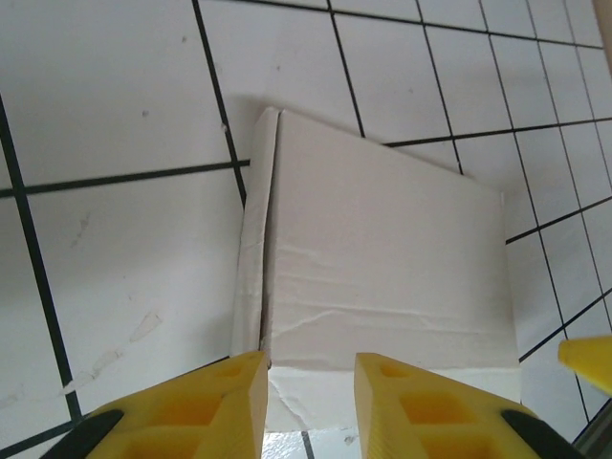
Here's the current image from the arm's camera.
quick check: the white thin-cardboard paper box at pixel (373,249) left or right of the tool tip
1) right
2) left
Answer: 1
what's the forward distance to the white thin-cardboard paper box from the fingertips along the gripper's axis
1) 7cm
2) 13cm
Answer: 2
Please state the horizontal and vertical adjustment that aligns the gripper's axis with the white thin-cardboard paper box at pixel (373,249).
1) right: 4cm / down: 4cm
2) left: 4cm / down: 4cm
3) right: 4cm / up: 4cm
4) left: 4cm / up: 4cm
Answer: 1
